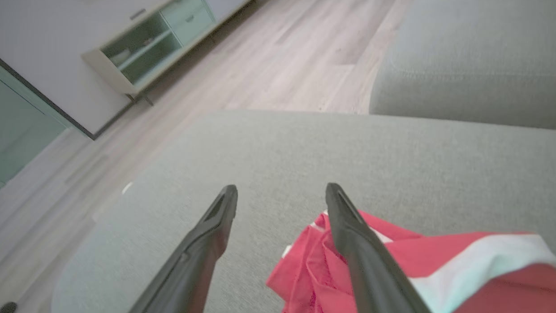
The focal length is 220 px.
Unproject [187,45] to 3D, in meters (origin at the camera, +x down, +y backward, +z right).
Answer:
(-0.959, -1.957, -0.781)

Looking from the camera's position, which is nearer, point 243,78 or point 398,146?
point 398,146

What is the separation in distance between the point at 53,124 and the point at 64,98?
40.92 inches

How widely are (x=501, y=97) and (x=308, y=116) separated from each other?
298mm

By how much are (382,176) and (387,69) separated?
31.4 centimetres

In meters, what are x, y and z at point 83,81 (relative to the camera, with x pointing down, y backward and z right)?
(-0.581, -1.690, -1.503)

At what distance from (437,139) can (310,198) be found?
0.16 meters

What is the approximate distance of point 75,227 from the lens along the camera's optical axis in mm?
1107

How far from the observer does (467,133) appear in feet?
0.81

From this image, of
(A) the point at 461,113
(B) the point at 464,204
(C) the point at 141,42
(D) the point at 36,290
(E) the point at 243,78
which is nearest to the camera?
(B) the point at 464,204

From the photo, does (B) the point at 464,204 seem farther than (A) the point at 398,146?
No

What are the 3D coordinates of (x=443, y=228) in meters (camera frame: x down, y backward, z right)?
(0.060, -0.178, 0.139)

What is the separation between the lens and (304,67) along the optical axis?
128.0 cm

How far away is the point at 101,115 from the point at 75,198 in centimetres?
80.8

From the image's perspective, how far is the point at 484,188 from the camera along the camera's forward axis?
190mm

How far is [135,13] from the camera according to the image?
189.2 cm

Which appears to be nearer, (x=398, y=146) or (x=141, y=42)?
(x=398, y=146)

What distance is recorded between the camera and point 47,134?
225.1 centimetres

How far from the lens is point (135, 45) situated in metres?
1.76

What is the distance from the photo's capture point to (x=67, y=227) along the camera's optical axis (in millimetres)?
1142

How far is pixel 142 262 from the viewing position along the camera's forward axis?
11.16 inches

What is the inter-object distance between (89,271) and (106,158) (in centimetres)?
150.0

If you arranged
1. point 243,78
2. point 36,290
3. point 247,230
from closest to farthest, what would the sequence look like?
point 247,230 < point 36,290 < point 243,78
